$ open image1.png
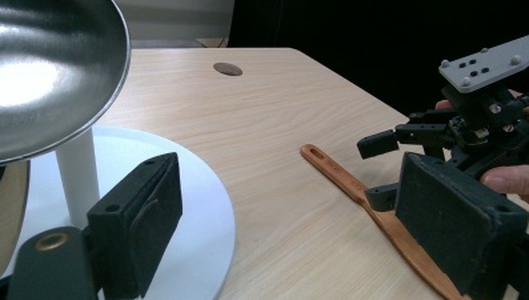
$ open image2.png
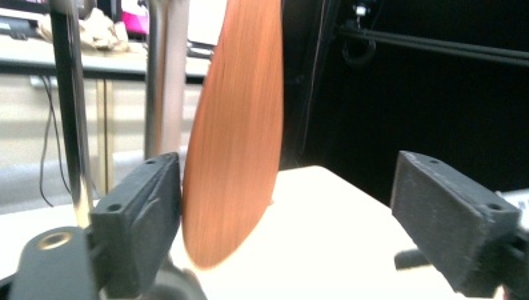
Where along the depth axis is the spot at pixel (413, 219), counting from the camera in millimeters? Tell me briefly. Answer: Depth: 89 mm.
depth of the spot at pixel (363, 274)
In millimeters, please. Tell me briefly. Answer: About 419 mm.
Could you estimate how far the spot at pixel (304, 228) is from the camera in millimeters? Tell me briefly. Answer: 494 mm from the camera.
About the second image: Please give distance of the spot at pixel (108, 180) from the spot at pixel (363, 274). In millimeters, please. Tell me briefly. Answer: Estimated: 1382 mm.
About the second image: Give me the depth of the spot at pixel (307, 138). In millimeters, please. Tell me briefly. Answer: Estimated at 1592 mm.
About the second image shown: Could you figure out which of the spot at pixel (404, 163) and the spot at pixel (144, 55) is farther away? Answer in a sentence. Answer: My answer is the spot at pixel (144, 55).
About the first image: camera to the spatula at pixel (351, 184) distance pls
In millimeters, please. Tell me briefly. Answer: 310 mm.
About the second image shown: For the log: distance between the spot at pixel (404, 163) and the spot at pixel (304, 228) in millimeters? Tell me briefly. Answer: Around 421 mm.
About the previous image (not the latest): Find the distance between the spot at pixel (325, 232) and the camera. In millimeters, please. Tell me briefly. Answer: Depth: 259 mm.
